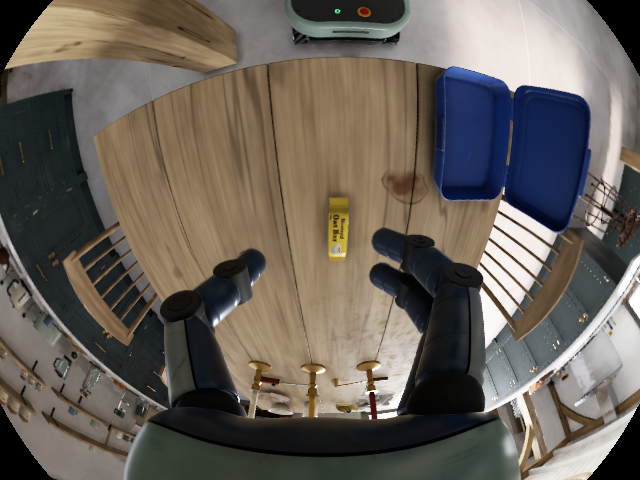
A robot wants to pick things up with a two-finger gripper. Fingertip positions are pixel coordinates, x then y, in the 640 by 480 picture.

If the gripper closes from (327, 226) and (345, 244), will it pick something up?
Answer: No

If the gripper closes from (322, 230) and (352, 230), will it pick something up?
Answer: Yes

